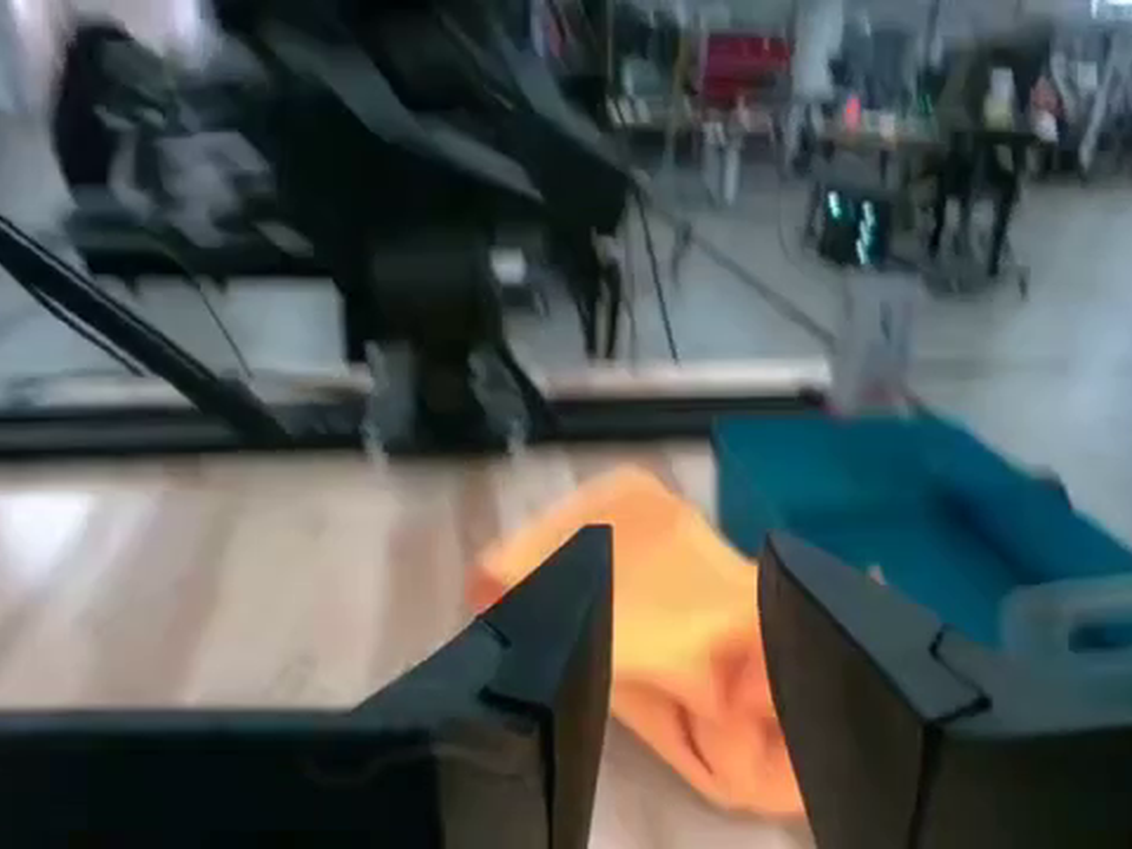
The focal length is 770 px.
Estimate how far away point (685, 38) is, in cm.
469.5
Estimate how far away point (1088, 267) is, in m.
4.942
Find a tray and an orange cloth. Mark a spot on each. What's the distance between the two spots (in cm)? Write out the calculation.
Tray: pixel (897, 520), depth ≈ 55.8 cm
Orange cloth: pixel (673, 626), depth ≈ 35.0 cm
Difference across the image ≈ 18.0 cm
Depth difference = 55.8 - 35.0 = 20.8 cm
Total distance = √(difference across the image² + depth difference²) = √(18.0² + 20.8²) = 27.5 cm
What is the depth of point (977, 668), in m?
0.066
